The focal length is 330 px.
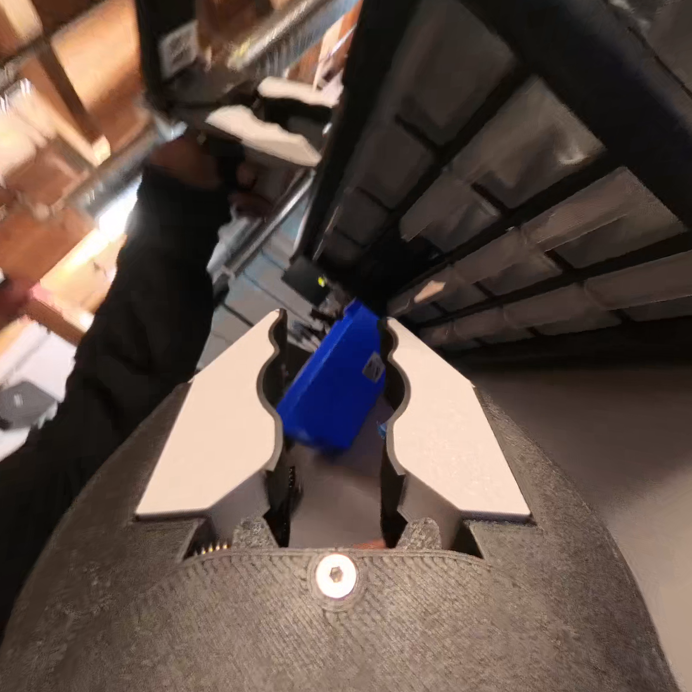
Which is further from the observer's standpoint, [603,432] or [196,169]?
[196,169]

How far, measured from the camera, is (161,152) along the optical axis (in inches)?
12.51

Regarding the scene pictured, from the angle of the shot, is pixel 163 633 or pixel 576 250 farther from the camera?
pixel 576 250

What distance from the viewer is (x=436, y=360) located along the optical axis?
0.107 meters

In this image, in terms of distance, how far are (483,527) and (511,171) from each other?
15.1 cm

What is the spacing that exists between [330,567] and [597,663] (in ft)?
0.120

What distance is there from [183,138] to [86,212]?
2.689 metres

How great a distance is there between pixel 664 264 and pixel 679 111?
65 millimetres

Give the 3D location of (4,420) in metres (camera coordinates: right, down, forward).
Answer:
(-3.395, 0.737, 3.208)

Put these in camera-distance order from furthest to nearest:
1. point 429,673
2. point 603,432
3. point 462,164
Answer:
point 603,432 > point 462,164 > point 429,673

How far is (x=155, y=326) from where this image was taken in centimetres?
34.3

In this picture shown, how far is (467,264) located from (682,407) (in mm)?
128

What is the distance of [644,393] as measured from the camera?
0.589ft

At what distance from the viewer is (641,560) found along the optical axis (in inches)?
5.37

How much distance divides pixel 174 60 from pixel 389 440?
13.65 inches

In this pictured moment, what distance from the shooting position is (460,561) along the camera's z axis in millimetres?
53

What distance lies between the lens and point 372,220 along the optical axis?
9.54 inches

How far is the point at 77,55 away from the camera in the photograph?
2383 millimetres

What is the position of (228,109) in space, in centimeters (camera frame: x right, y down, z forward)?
(-9.5, -19.1, 26.7)

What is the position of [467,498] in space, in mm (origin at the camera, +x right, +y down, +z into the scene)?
(24, 30, 66)

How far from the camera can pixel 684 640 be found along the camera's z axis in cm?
11.4

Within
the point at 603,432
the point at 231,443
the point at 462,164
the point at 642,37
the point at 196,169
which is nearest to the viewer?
the point at 231,443
